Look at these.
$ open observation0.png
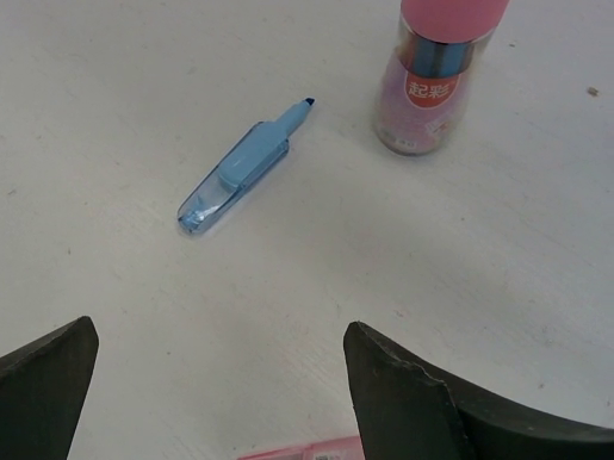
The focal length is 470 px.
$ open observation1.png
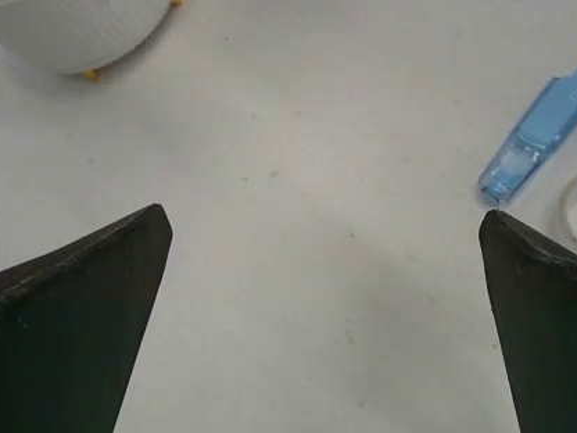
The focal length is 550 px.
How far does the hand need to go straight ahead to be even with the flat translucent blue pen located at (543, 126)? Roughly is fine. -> 12 cm.
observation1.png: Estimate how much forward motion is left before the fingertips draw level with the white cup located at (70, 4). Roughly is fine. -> 22 cm.
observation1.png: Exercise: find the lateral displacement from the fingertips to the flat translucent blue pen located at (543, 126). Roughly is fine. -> 11 cm right.
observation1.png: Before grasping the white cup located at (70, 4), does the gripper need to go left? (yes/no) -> Yes.
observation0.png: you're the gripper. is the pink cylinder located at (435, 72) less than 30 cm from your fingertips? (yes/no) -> Yes.
